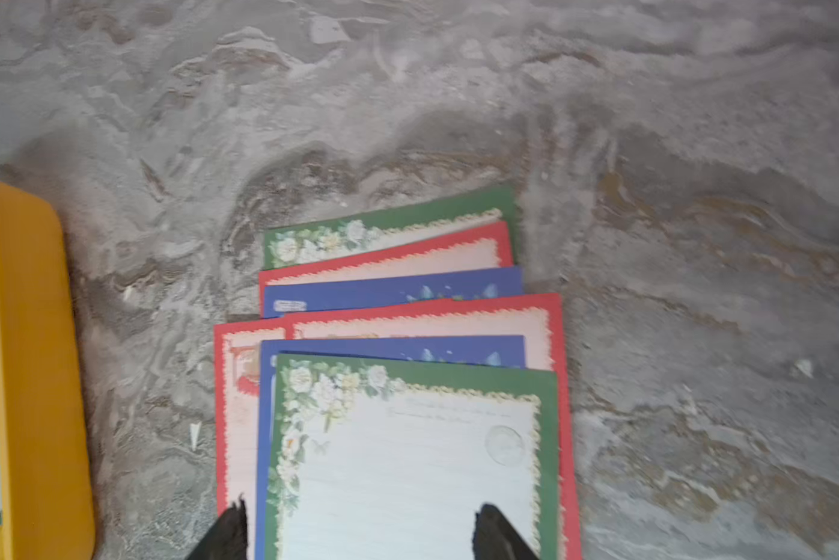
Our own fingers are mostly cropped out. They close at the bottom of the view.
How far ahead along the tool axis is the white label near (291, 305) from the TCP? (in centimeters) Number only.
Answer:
18.5
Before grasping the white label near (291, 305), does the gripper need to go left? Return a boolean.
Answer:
True
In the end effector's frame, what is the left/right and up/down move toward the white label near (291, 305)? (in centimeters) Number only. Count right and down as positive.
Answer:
-5.2, 3.9
